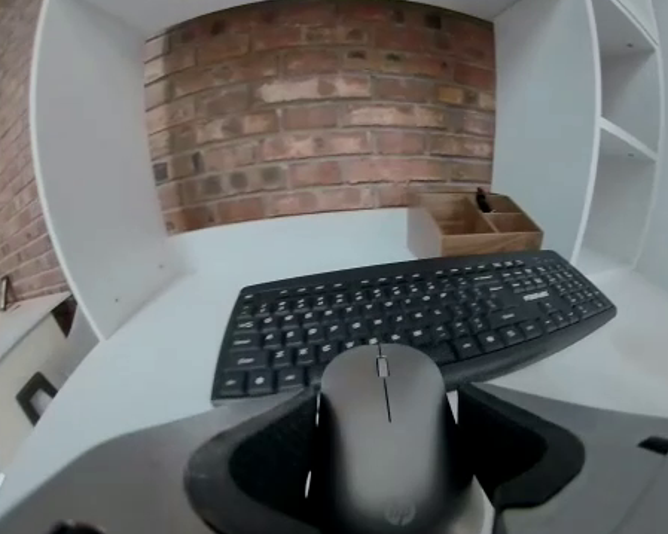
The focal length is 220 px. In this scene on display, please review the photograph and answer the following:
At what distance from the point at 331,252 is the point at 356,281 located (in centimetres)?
22.4

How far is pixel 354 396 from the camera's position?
86mm

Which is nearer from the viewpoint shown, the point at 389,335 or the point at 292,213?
the point at 389,335

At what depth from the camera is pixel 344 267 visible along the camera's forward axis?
0.42 metres

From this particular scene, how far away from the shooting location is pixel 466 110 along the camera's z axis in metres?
0.40

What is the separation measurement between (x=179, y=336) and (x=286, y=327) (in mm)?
170

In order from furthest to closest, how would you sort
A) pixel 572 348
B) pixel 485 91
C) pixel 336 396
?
pixel 485 91
pixel 572 348
pixel 336 396

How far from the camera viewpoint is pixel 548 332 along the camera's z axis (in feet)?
0.48

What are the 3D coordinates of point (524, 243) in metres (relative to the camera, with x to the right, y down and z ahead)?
(0.293, -0.042, 0.270)

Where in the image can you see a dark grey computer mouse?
[390, 457]

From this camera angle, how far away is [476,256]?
248 millimetres

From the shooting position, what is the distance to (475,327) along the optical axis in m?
0.17

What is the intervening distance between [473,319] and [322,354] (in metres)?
0.14

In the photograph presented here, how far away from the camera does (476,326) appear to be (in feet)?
0.55

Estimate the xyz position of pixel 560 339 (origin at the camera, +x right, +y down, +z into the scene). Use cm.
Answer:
(21.2, 7.0, 14.0)

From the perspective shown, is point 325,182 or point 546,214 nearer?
point 546,214

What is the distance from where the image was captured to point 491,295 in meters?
0.19

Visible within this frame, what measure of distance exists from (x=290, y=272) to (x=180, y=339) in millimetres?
209
